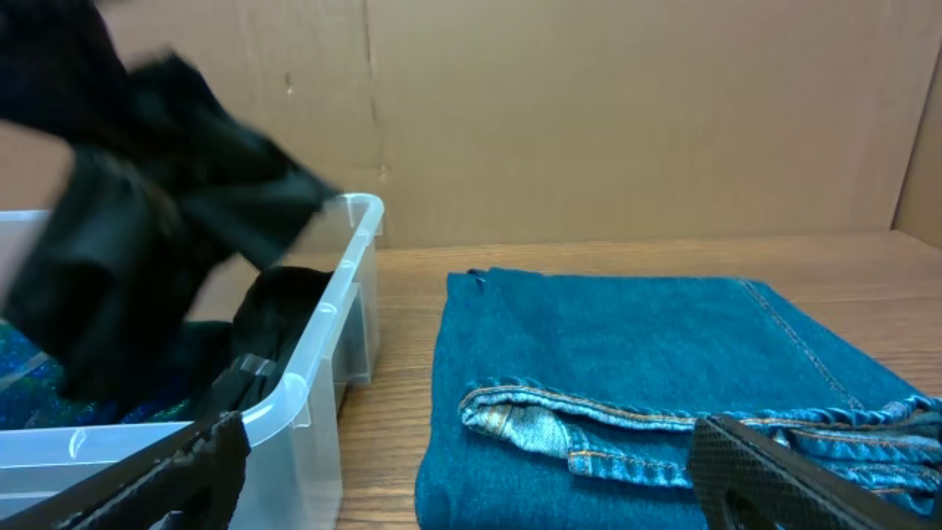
What would it take, sideways and vertically, for the arm to point at the black garment at (155, 145)? I need it in cm. Just the number. Count left and down as positive. Answer: [17.8, -2.1]
how much distance between gripper fingers and the blue garment at (586, 362)
I need it in cm. Just the number. Answer: 25.3
With 9 cm more along my pointing direction, would I still be short of the black garment at (155, 145)? True or false? Answer: True
